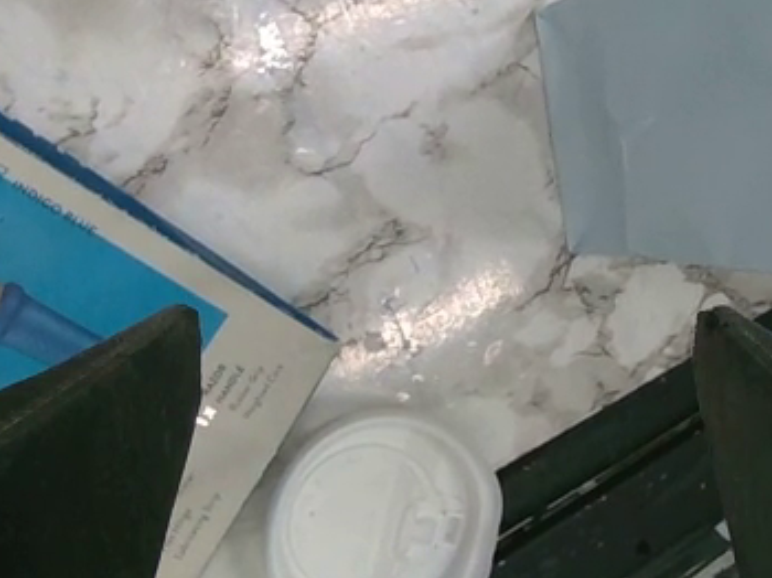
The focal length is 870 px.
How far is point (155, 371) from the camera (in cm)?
12.7
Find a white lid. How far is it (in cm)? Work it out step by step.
Pixel: (382, 517)
Edge pixels: (267, 534), (497, 534)
Size in the image = 497 - 267 = 230 px
True size ~ 9.0 cm
Depth = focal length * true size / size in the image = 870 * 9.0 / 230 = 34.0 cm
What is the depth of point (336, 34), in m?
0.347
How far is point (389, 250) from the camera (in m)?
0.356
